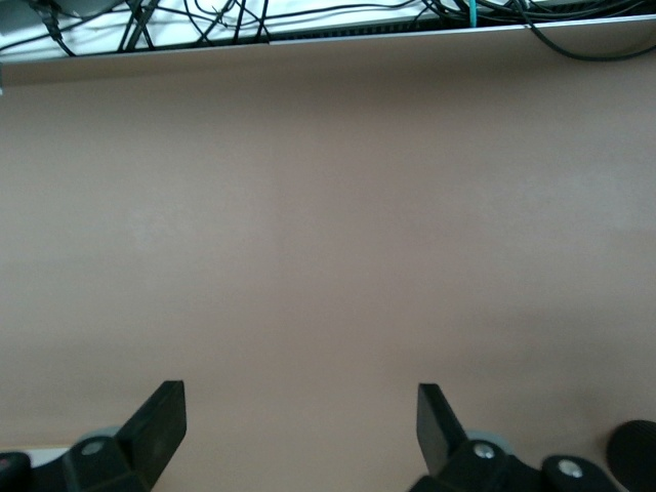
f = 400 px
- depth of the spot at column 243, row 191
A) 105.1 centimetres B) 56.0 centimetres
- B
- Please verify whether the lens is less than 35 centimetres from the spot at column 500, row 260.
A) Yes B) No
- B
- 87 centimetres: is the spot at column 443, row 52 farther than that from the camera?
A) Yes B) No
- B
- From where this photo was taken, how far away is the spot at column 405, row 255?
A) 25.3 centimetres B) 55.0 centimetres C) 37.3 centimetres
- B
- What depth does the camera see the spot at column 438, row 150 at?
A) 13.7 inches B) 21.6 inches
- B
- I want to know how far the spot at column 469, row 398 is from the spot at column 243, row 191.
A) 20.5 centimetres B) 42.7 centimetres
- B
